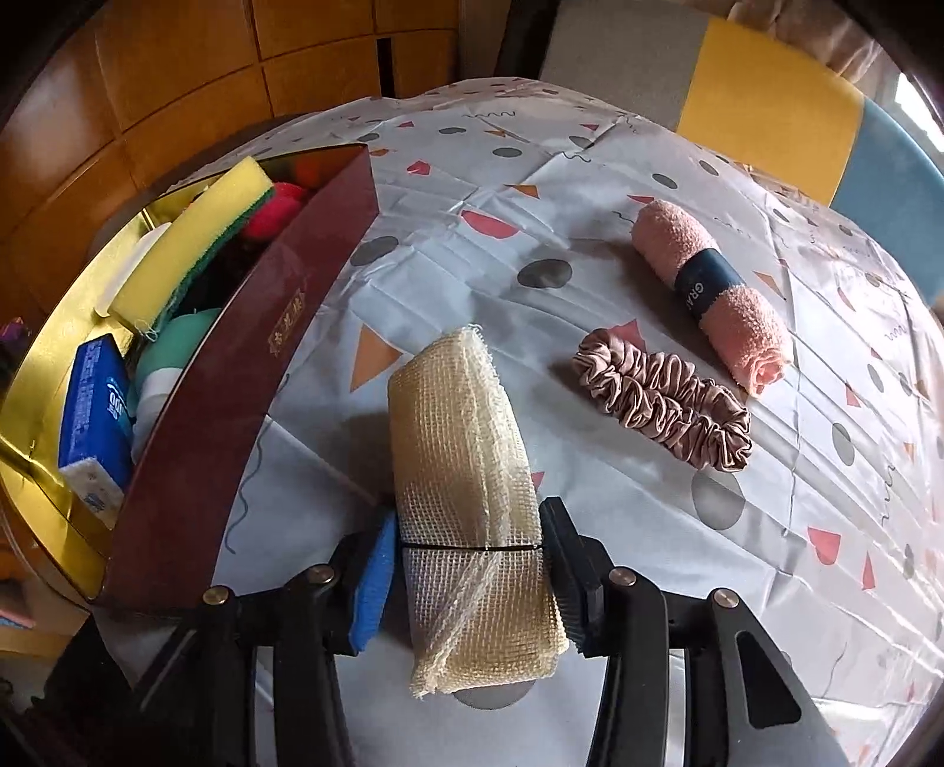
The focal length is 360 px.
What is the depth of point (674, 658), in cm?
9.5
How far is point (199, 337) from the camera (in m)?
0.12
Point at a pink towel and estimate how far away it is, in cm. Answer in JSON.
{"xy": [742, 325], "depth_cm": 13.3}
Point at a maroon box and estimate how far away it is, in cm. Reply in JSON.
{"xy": [175, 512], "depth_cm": 8.7}
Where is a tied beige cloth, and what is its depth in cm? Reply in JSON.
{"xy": [483, 608], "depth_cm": 8.5}
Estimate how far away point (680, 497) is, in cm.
12.6
